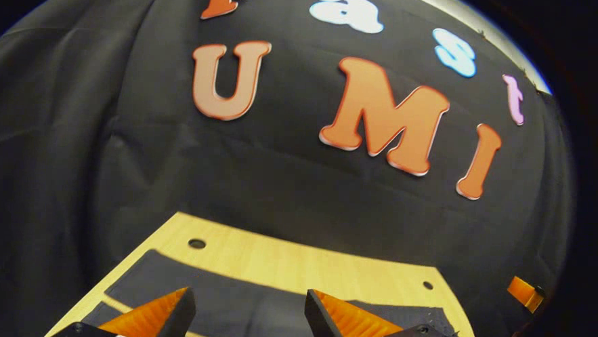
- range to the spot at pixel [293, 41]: 68.5 cm
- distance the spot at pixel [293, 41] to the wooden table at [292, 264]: 90.8 cm
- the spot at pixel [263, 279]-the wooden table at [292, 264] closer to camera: the spot at pixel [263, 279]
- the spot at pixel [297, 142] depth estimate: 76.5 cm
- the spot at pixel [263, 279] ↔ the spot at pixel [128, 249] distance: 71.6 cm
